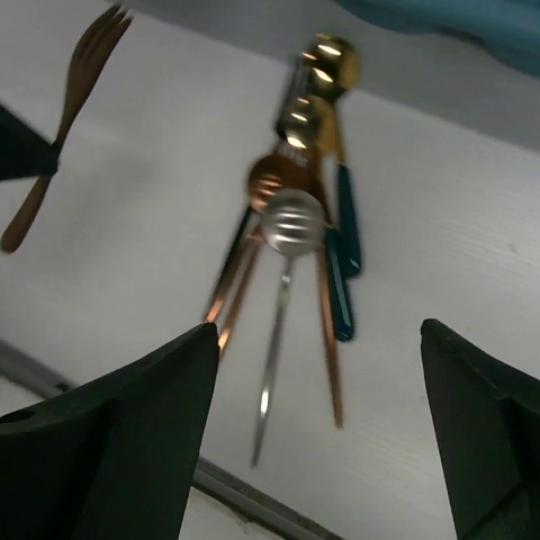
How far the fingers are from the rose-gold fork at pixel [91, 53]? approximately 7.8 in
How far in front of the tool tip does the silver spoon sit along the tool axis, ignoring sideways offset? approximately 6.1 in
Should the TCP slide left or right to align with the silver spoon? left
